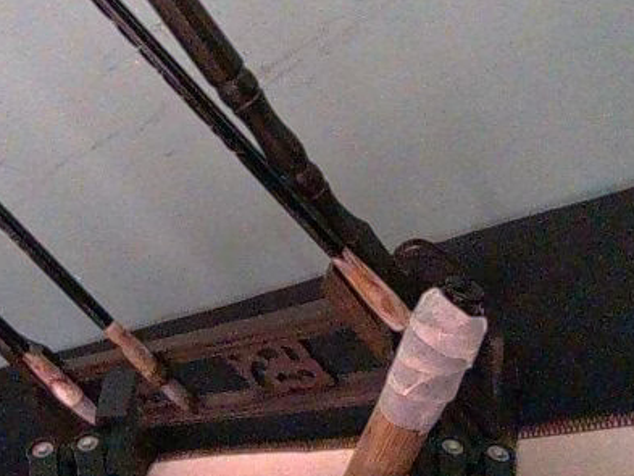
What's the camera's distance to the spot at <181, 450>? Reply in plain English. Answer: Somewhere near 42.5 cm.
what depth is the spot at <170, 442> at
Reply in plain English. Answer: It's roughly 43.7 cm from the lens.
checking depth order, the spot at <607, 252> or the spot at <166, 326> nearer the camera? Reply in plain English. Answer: Looks like the spot at <607, 252>.
